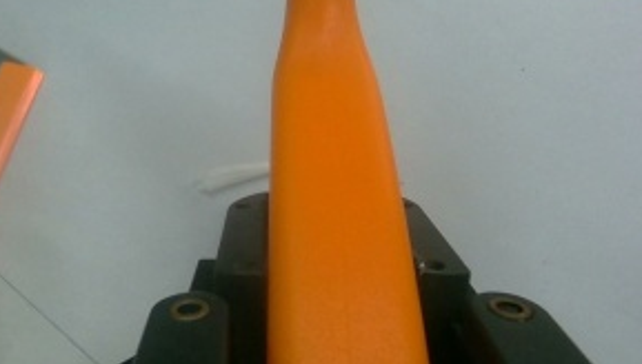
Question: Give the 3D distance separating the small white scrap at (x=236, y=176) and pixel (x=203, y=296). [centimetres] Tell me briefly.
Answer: Approximately 11.0 centimetres.

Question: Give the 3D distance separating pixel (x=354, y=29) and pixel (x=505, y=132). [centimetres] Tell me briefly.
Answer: Approximately 11.1 centimetres.

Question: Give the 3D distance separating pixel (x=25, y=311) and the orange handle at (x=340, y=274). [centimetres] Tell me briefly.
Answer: Approximately 12.0 centimetres.

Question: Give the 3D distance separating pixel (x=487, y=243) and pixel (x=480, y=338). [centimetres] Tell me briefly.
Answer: Approximately 10.9 centimetres.

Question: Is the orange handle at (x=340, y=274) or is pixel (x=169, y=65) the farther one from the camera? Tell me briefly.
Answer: Pixel (x=169, y=65).

